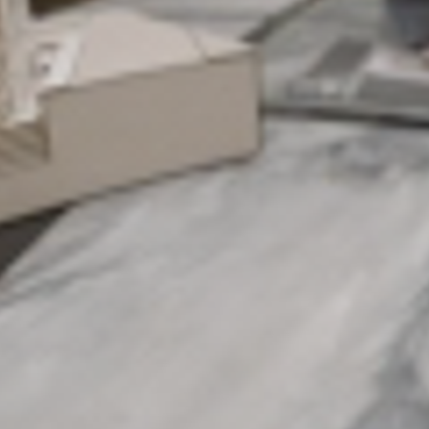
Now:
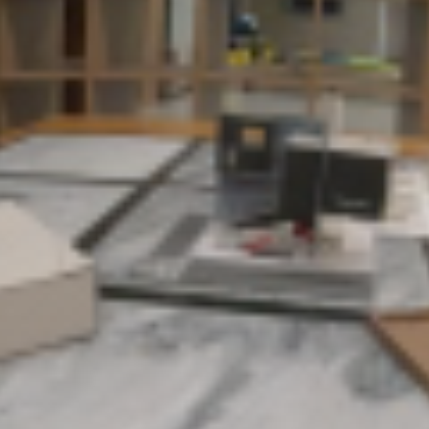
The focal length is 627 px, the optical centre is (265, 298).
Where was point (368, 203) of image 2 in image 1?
out of view
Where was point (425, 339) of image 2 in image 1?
out of view
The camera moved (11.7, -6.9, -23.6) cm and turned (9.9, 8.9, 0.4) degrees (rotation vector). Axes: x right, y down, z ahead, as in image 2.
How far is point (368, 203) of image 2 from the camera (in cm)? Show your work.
Match in image 1: out of view, so can't triangulate
Estimated depth ≈ 89.5 cm
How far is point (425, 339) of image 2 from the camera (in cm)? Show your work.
Match in image 1: out of view, so can't triangulate
Estimated depth ≈ 75.8 cm
